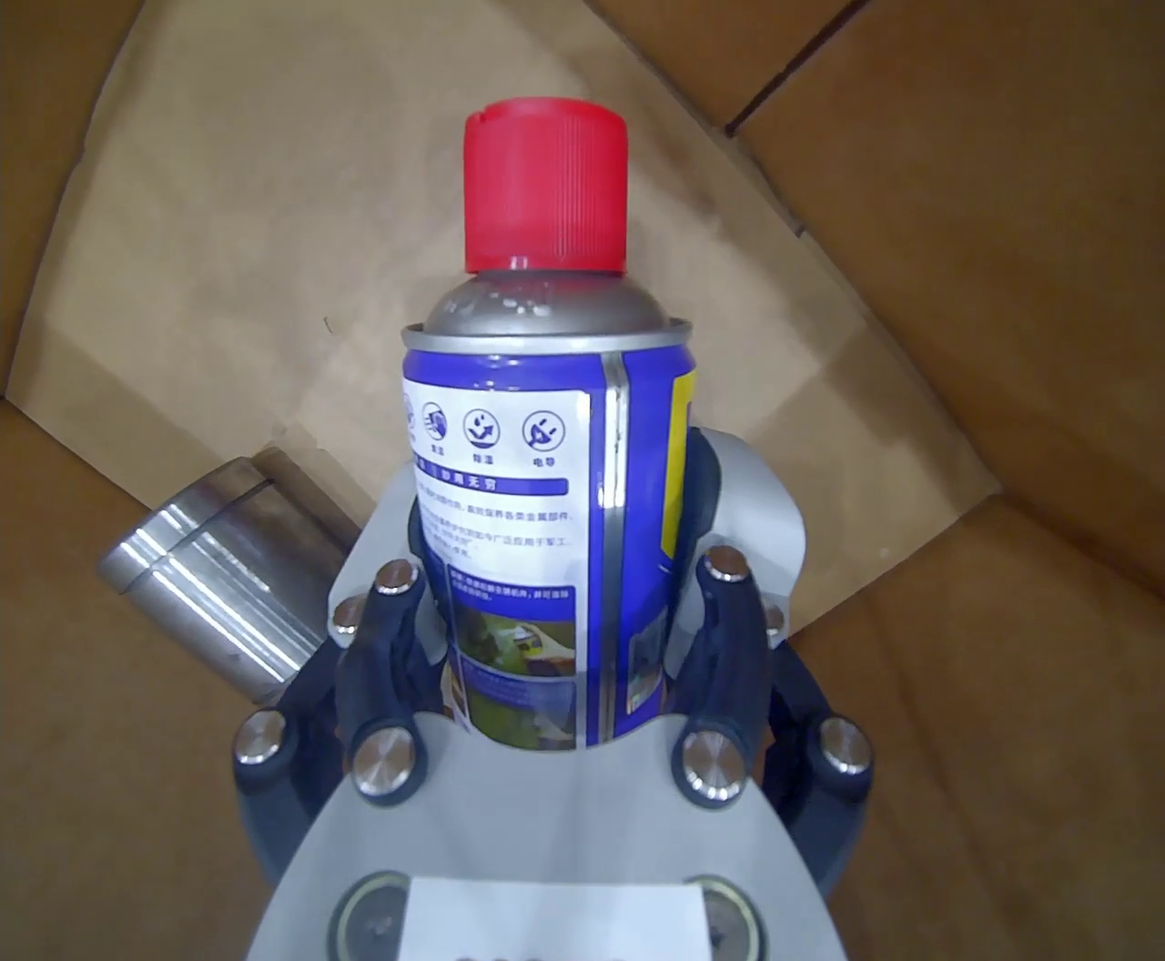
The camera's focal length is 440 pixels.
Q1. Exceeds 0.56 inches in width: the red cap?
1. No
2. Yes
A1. 2

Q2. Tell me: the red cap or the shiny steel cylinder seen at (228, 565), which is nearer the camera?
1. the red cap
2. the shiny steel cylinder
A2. 1

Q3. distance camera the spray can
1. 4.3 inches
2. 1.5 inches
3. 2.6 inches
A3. 3

